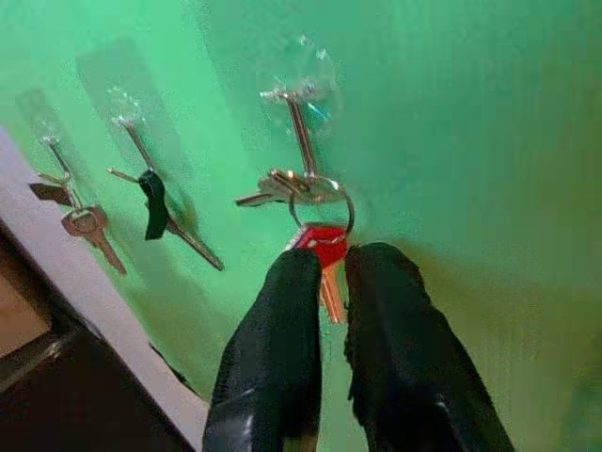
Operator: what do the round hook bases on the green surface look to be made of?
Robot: clear plastic
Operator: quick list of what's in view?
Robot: keys, hooks, green surface, black gripper fingers
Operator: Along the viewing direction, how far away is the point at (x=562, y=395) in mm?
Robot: 100
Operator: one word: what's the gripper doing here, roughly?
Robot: grasping
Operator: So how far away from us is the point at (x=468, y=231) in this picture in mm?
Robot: 87
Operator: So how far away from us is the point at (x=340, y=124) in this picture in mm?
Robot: 91
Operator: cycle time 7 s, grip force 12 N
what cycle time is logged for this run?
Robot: 7 s
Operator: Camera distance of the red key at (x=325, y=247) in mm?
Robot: 113
